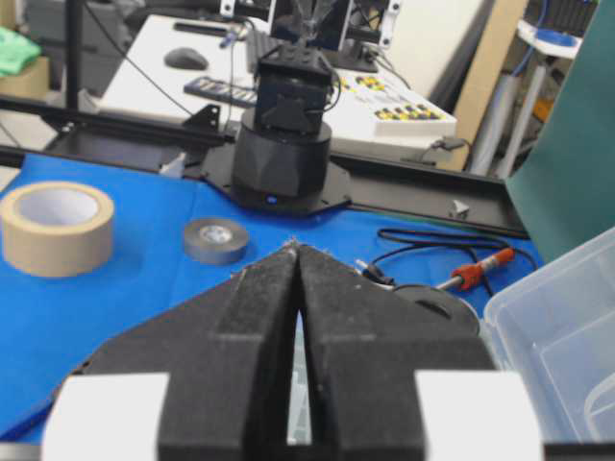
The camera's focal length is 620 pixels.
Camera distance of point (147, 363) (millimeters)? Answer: approximately 83 mm
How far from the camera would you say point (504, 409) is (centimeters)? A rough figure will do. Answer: approximately 8 cm
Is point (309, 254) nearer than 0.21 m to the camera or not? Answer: yes
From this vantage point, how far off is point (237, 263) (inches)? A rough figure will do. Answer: approximately 26 in
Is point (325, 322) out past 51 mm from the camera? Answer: yes
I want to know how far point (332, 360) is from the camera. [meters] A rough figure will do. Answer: approximately 0.09 m
